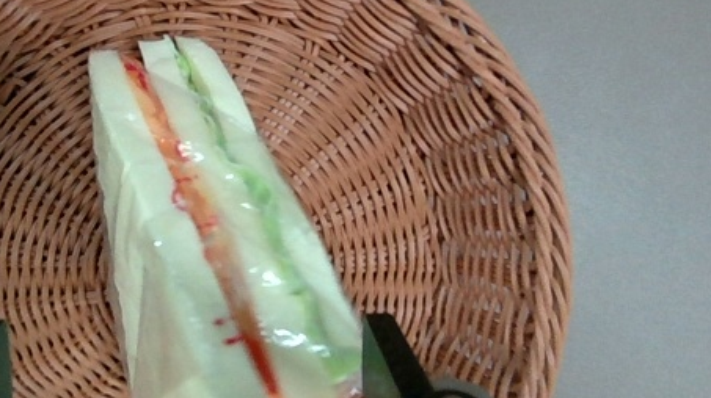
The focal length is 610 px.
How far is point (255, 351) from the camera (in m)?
0.170
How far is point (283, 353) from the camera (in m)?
0.171
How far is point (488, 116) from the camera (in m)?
0.224
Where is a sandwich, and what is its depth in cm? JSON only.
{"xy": [239, 325], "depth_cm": 17.0}
